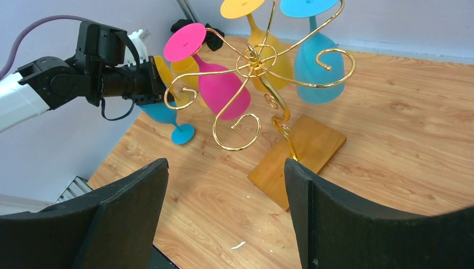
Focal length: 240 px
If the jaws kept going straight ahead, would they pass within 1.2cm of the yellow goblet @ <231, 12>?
no
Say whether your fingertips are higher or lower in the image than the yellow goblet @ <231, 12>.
The fingertips are lower in the image.
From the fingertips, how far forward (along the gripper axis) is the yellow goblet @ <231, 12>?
That'd be 28.1cm.
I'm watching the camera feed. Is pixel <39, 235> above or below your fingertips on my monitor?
In the 2D image, pixel <39, 235> is below the fingertips.
